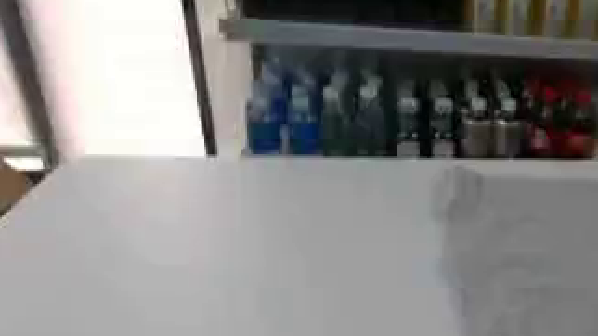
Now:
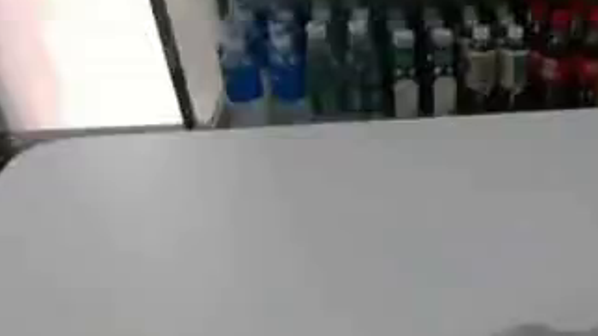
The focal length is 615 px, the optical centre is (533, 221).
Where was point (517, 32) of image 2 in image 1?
[511, 105]
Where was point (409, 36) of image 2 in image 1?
[413, 103]
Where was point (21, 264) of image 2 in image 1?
[53, 235]
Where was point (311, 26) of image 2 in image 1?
[328, 91]
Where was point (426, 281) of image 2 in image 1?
[336, 267]
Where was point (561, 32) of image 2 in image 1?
[550, 107]
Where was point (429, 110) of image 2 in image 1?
hidden
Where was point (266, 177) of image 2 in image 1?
[240, 192]
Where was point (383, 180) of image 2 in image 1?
[326, 200]
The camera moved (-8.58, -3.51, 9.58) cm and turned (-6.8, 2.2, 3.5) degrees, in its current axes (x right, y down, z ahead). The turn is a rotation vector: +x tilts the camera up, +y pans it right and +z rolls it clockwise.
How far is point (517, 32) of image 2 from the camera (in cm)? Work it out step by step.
Match in image 1: (511, 105)
Lens distortion: small
Without the rotation = (511, 105) rotated by (6.8, -2.2, -3.5) degrees = (477, 29)
Parallax in x = 477 - 517 = -40 px
Pixels from centre = 477 - 533 = -56 px
Depth = (focal length × move right - pixels from centre × move ahead) / parallax = (615 × (-8.58) - (-56) × 9.58) / (-40) = (-5276.7 - (-536.48)) / (-40) = -4740.22 / (-40) = 118.5 cm
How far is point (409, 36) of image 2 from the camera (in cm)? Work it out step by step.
Match in image 1: (413, 103)
Lens distortion: small
Without the rotation = (413, 103) rotated by (6.8, -2.2, -3.5) degrees = (375, 33)
Parallax in x = 375 - 409 = -34 px
Pixels from centre = 375 - 533 = -158 px
Depth = (focal length × move right - pixels from centre × move ahead) / parallax = (615 × (-8.58) - (-158) × 9.58) / (-34) = (-5276.7 - (-1513.64)) / (-34) = -3763.06 / (-34) = 110.7 cm
